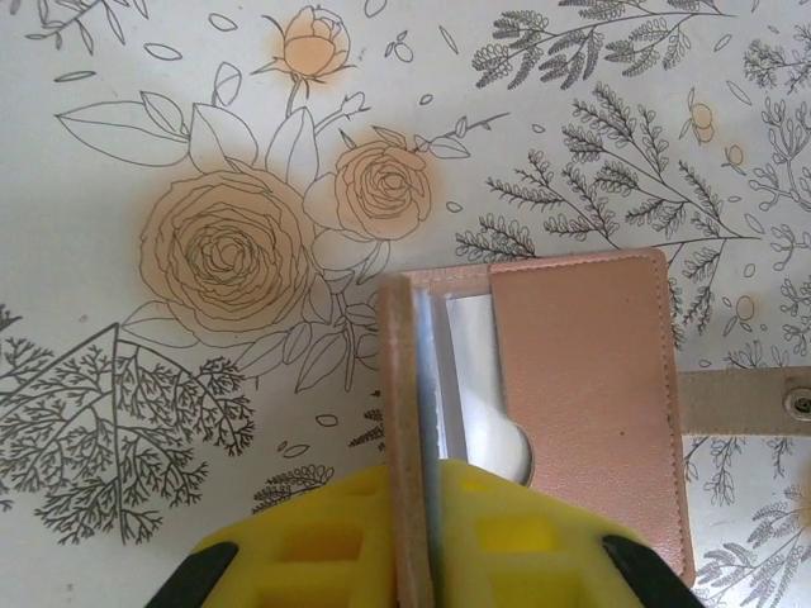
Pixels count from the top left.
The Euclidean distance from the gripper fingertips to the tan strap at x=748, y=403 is 4.6 in.
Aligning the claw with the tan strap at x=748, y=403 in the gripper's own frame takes 4.0 in right and 0.9 in down.
